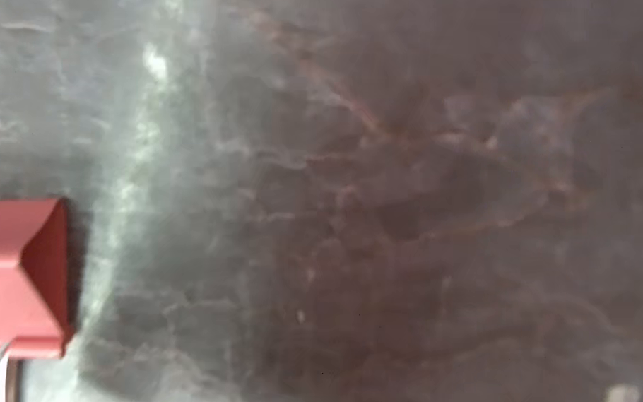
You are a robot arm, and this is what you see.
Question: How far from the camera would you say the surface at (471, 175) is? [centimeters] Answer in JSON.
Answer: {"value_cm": 11.2}

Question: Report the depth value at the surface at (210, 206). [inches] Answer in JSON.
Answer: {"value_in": 4.1}

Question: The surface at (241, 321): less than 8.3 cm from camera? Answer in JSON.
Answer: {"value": false}

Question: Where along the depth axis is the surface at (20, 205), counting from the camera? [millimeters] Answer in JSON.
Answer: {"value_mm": 93}

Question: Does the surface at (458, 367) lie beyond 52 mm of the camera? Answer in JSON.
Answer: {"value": true}

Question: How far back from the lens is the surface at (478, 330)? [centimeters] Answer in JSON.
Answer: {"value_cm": 11.7}

